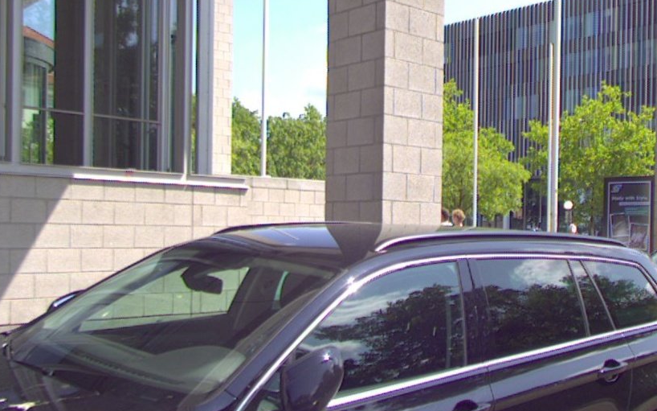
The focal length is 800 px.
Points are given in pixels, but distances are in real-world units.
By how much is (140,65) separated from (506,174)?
102ft

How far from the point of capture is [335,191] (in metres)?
6.11

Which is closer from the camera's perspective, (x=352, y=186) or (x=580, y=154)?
(x=352, y=186)

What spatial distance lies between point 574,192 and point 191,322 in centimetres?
4566

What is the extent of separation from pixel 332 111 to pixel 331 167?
420 millimetres

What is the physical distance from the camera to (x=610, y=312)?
367 centimetres

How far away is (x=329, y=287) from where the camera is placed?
256 cm

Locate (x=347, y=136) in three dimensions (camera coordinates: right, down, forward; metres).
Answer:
(0.15, -0.50, 6.04)

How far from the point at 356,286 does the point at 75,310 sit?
54.6 inches

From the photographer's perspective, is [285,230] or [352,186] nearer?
[285,230]

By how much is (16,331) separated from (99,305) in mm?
337

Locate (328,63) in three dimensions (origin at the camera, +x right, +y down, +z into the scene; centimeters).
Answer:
(1, -104, 611)

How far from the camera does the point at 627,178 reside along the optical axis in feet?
52.4

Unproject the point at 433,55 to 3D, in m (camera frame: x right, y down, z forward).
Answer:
(0.80, -1.10, 6.09)

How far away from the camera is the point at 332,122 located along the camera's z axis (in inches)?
243

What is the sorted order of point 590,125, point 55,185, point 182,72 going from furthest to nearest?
point 590,125 > point 182,72 > point 55,185

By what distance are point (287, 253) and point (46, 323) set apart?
111 cm

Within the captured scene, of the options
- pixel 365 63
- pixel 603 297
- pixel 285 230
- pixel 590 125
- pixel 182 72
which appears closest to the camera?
pixel 285 230

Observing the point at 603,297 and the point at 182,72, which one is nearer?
the point at 603,297

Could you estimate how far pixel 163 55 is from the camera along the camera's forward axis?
8.00 meters

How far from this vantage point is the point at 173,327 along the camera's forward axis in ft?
12.2

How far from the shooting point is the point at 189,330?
3834mm

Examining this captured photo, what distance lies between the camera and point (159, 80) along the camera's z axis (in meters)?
7.94
